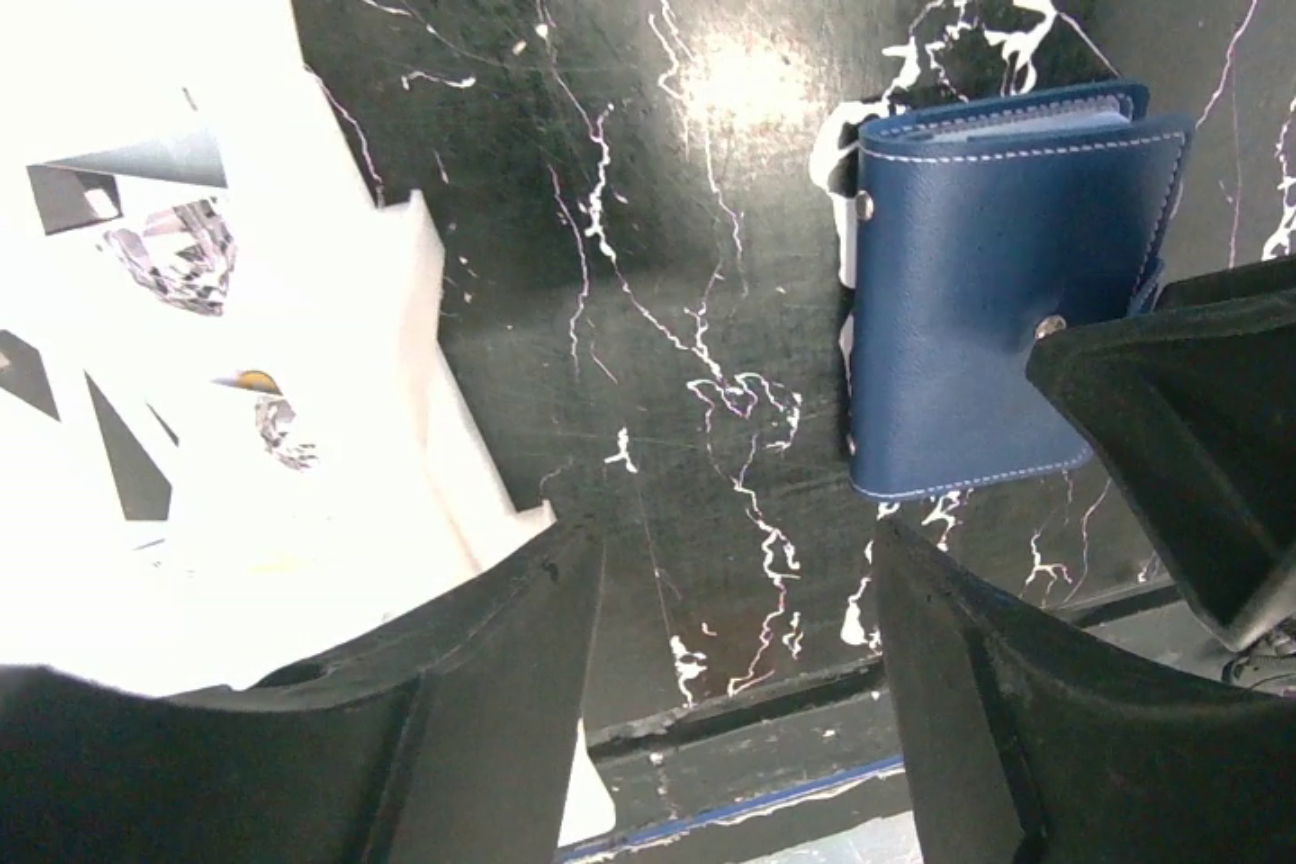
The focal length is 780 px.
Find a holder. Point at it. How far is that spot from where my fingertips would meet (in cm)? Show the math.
Where the fingertips would meet: at (732, 532), depth ≈ 14.9 cm
Holder: at (1005, 290), depth ≈ 18.9 cm
Forward = object depth - fingertip depth = 18.9 - 14.9 = 4.0 cm
Right of the fingertips ≈ 6.6 cm
Down from the fingertips ≈ -5.4 cm
Total distance = sqrt(forward^2 + right^2 + down^2) = sqrt(4.0^2 + 6.6^2 + (-5.4)^2) = 9.4 cm
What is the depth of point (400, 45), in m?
0.14
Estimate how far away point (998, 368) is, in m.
0.20
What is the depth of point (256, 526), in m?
0.19
